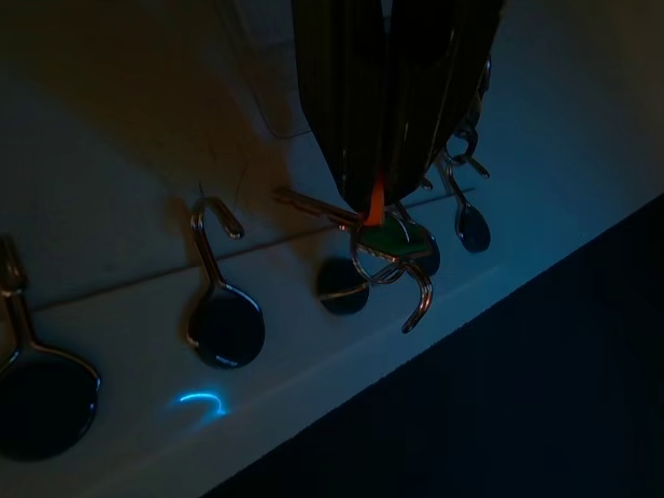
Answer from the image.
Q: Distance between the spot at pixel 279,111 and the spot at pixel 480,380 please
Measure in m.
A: 0.138 meters
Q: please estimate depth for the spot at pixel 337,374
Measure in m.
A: 0.135 meters
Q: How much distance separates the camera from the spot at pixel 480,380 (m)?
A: 0.182 meters
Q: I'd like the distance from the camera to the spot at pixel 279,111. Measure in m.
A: 0.137 meters
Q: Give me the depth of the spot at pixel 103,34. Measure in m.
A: 0.108 meters
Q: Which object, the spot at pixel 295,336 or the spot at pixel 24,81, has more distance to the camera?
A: the spot at pixel 295,336
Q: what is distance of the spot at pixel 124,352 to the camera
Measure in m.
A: 0.098 meters
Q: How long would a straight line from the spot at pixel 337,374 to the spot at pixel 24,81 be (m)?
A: 0.113 meters
